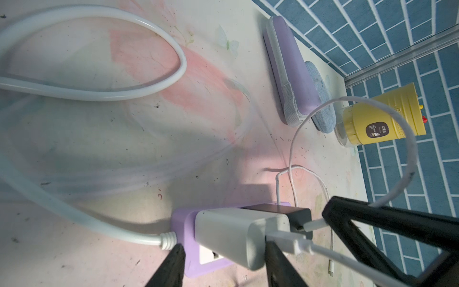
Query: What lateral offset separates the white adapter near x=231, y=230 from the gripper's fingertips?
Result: 4 mm right, approximately.
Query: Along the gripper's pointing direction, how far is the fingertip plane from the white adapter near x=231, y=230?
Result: 6 mm from the fingertips.
